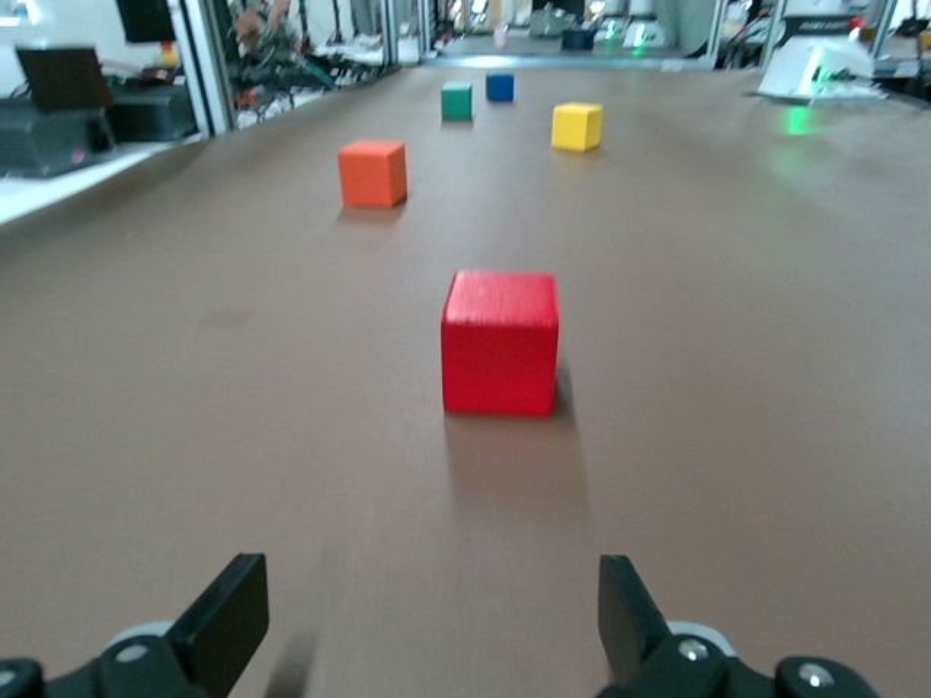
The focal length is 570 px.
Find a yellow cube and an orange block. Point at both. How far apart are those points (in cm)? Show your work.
Yellow cube: at (576, 119), depth ≈ 71.7 cm
Orange block: at (373, 166), depth ≈ 50.2 cm
Offset across the image ≈ 25.9 cm
Depth offset = 71.7 - 50.2 = 21.5 cm
Straight-line distance = √(offset across the image² + depth offset²) = √(25.9² + 21.5²) = 33.7 cm
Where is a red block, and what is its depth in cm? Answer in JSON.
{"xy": [499, 333], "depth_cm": 23.2}
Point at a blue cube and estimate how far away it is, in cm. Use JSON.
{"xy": [499, 83], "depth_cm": 115.5}
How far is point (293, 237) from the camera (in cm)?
44.9
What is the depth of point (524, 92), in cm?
127.0
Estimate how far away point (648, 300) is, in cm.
35.2
